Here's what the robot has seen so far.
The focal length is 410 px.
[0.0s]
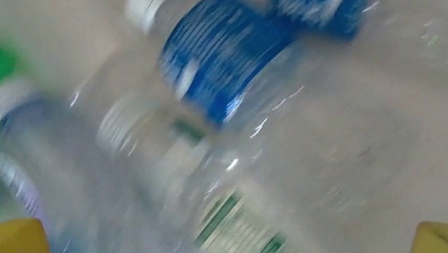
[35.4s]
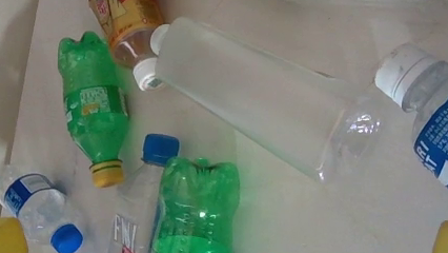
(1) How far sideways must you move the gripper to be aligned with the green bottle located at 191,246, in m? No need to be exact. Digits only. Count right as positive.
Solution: -0.03
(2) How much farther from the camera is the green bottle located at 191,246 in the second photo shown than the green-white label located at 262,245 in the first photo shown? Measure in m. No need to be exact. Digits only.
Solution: 0.10
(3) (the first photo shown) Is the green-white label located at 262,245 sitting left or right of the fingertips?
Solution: right
